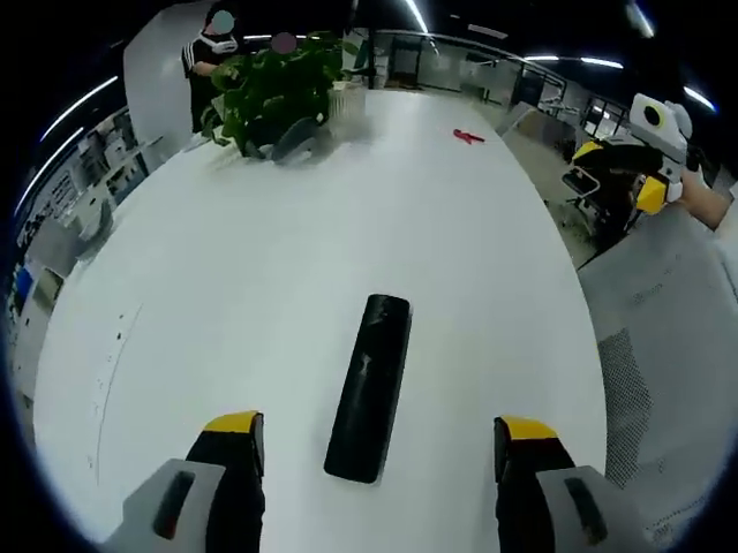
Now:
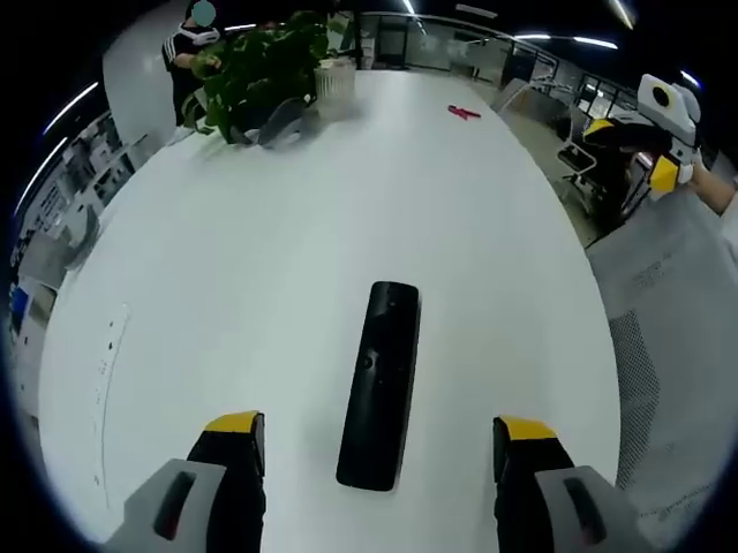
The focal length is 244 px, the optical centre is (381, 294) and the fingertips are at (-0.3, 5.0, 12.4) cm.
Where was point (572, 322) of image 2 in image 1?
[559, 336]
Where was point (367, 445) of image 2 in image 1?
[355, 440]
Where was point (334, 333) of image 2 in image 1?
[332, 338]
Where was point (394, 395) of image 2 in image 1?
[382, 397]
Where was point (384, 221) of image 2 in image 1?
[384, 238]
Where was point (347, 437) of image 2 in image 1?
[337, 431]
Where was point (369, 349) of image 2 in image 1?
[362, 354]
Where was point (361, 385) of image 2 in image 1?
[353, 386]
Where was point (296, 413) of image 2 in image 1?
[293, 408]
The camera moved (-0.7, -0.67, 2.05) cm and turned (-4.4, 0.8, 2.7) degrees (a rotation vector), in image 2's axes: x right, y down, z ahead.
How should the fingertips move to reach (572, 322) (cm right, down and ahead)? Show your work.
Match in image 1: (559, 336)
Lens distortion: too large to triangulate
Depth ≈ 19.7 cm
Right of the camera ≈ 20.2 cm
Down from the camera ≈ 2.9 cm
From the fingertips = (right, down, depth) - fingertips = (20.2, 2.9, 19.7) - (-0.3, 5.0, 12.4) = (20.5, -2.1, 7.3) cm
Between the fingers? no
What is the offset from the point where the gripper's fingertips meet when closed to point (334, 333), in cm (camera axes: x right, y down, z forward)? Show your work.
Match in image 1: (332, 338)
Lens distortion: small
With the camera's turn undone = (332, 338) rotated by (4.4, -0.8, -2.7) degrees = (331, 321)
Shift in y = 321 - 333 = -12 px
Pixels from centre = 321 - 294 = 27 px
Depth = (focal length · move down - pixels from centre · move ahead) / shift = (244 · (-0.67) - 27 · 2.05) / (-12) = (-163.48 - 55.35) / (-12) = -218.83 / (-12) = 18.2 cm
Right of the camera = (x - centre x) · depth / focal length = (334 - 381) · 18.2 / 244 = -3.5 cm
Down from the camera = (y - centre y) · depth / focal length = (333 - 294) · 18.2 / 244 = 2.9 cm
From the fingertips = (right, down, depth) - fingertips = (-3.5, 2.9, 18.2) - (-0.3, 5.0, 12.4) = (-3.2, -2.1, 5.8) cm
Between the fingers? no
